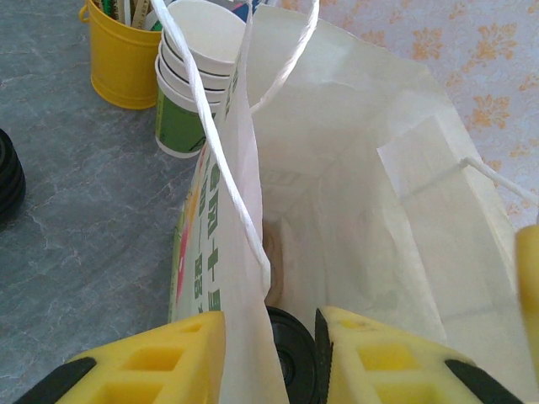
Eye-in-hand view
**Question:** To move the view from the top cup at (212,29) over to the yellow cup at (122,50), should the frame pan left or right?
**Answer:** left

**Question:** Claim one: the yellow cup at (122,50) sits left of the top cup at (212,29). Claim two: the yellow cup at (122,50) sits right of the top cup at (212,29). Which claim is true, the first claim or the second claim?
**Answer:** the first claim

